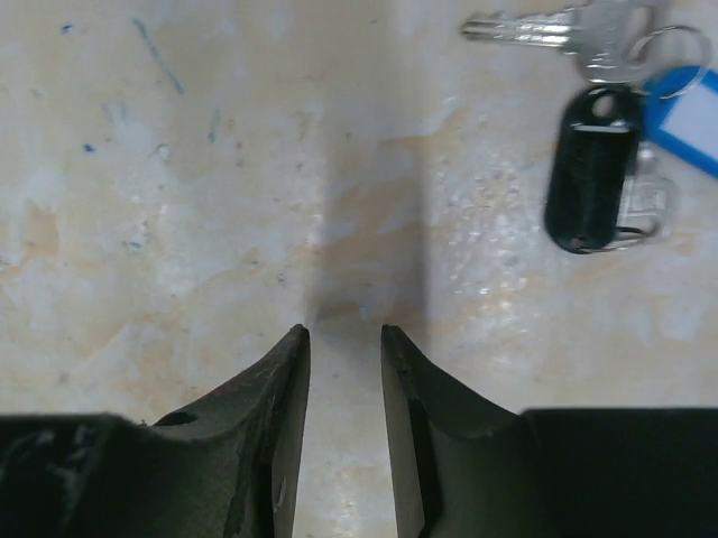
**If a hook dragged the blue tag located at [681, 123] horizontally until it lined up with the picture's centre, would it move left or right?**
left

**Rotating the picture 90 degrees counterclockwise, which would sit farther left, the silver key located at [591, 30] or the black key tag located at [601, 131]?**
the silver key

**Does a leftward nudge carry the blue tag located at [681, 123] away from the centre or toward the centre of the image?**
toward the centre

